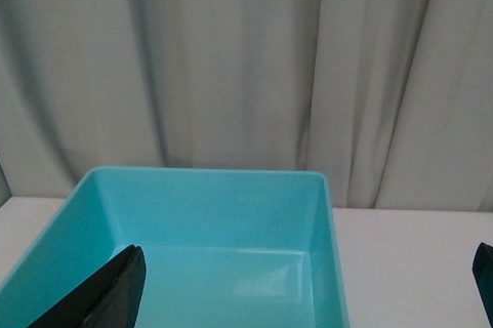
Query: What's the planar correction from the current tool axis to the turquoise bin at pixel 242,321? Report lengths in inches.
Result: 1.2 to the left, 9.8 down
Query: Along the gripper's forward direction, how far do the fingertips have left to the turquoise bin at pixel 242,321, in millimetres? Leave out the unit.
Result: 178
